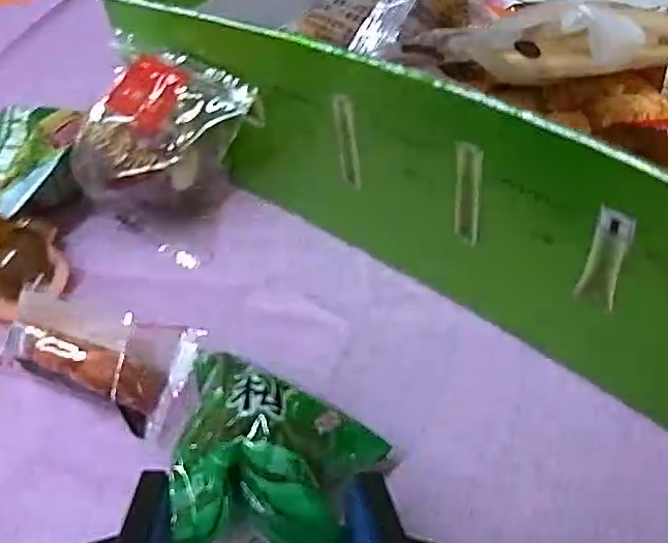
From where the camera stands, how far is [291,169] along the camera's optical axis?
0.625ft

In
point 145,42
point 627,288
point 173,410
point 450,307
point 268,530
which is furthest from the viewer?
point 145,42

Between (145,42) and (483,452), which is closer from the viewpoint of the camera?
(483,452)

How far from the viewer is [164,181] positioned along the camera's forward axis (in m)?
0.189

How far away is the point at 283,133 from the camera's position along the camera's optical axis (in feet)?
0.595

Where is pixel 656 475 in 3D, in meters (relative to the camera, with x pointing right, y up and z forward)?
(0.080, -0.047, 0.136)

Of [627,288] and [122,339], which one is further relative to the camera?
[122,339]

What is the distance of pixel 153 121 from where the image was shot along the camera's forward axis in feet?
0.609

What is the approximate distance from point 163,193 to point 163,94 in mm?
32

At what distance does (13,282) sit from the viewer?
0.188m

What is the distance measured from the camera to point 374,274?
187 millimetres

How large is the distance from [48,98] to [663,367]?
29.3cm

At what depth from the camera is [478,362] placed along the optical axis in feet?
0.536

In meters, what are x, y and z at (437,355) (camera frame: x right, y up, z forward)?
(0.028, -0.022, 0.166)

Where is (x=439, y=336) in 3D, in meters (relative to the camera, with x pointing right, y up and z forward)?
(0.029, -0.017, 0.170)

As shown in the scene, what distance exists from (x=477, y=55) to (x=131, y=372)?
0.379ft

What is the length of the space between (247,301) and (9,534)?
0.308ft

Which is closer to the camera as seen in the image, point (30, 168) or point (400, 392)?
point (400, 392)

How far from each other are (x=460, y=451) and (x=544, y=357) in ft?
0.120

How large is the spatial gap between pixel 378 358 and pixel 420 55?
0.080m

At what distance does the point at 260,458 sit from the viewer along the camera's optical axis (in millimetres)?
108

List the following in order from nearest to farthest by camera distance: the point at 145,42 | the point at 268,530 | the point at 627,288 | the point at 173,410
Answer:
1. the point at 268,530
2. the point at 627,288
3. the point at 173,410
4. the point at 145,42

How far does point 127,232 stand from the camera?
21.1 cm
